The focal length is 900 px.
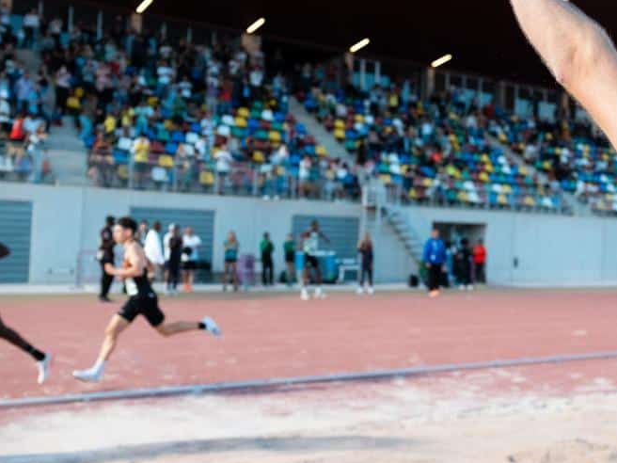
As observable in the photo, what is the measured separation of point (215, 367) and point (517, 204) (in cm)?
2213

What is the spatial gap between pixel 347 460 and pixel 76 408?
3.16 meters

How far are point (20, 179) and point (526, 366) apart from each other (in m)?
15.0

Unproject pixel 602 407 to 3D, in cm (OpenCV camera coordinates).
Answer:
(298, 178, 896)

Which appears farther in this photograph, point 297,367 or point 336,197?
point 336,197

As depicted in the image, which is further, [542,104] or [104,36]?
[542,104]

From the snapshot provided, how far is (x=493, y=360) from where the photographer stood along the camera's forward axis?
39.8 ft

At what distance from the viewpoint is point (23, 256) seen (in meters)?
22.7

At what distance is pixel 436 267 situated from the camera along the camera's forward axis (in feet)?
82.2

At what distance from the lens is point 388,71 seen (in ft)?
123

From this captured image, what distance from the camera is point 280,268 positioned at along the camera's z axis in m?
26.7

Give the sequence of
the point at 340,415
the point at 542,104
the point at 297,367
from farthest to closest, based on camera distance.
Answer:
the point at 542,104, the point at 297,367, the point at 340,415

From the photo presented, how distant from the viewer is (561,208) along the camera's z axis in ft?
107

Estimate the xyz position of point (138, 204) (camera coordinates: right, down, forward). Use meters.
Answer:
(-4.44, -0.72, 24.05)

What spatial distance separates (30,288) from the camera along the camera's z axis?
2224 centimetres

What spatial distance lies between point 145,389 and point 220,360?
222cm

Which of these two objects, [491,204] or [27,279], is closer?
[27,279]

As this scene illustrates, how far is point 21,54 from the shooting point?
1130 inches

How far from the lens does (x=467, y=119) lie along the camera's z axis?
36860mm

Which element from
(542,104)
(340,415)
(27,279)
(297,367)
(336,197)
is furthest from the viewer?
(542,104)

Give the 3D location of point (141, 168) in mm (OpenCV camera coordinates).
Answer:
(-4387, -1664, 24088)

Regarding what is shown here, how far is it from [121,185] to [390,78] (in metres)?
16.7

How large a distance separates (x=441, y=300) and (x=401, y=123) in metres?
12.7
